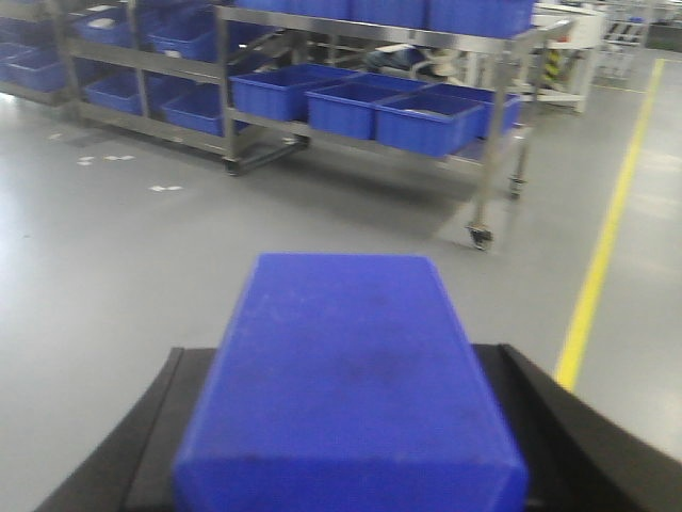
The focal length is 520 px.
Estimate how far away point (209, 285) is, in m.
1.967
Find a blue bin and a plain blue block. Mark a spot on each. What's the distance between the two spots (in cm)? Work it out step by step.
Blue bin: at (432, 125), depth ~ 214.0 cm
Plain blue block: at (346, 400), depth ~ 8.0 cm
Offset in the image plane ~ 60.9 cm
Depth offset = 214.0 - 8.0 = 206.0 cm
Distance = sqrt(offset in the image plane**2 + depth offset**2) = sqrt(60.9**2 + 206.0**2) = 214.8 cm
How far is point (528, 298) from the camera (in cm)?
193.4
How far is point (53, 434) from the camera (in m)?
1.356
